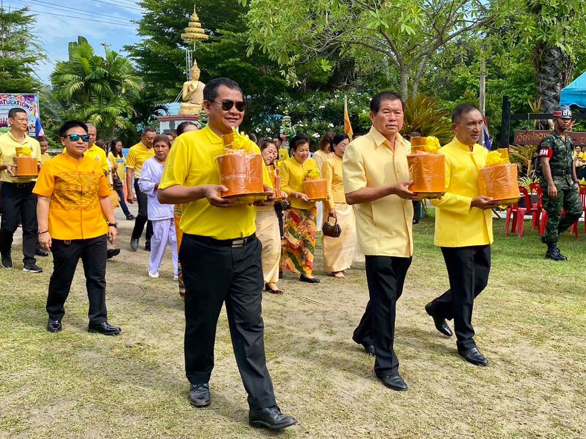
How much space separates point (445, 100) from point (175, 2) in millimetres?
17911

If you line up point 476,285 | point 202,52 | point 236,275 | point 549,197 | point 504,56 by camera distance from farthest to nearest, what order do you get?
point 202,52, point 504,56, point 549,197, point 476,285, point 236,275

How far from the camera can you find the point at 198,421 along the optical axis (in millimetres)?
3238

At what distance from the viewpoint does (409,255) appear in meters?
3.79

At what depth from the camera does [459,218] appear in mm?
4101

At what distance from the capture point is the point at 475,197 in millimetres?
4140

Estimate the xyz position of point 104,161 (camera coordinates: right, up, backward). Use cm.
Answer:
(-267, 82, -785)

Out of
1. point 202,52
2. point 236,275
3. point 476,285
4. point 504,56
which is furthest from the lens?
point 202,52

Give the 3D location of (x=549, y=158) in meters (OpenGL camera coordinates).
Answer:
(3.70, 0.88, -7.97)

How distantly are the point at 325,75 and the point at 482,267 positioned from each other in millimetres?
24764

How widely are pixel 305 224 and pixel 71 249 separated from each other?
314 centimetres

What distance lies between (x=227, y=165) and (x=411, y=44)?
10740 mm

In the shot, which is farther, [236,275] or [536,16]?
[536,16]

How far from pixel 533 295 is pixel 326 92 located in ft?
75.8

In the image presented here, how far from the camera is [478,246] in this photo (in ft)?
13.8

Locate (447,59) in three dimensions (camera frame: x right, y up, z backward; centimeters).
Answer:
(377, 392, -1356)

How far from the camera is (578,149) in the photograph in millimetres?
23725

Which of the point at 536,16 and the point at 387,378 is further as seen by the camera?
the point at 536,16

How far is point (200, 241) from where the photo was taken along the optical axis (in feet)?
10.5

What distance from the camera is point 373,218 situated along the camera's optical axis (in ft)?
12.3

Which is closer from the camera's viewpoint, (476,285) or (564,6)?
(476,285)

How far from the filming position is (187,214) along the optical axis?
3.26 meters

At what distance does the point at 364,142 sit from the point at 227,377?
190cm
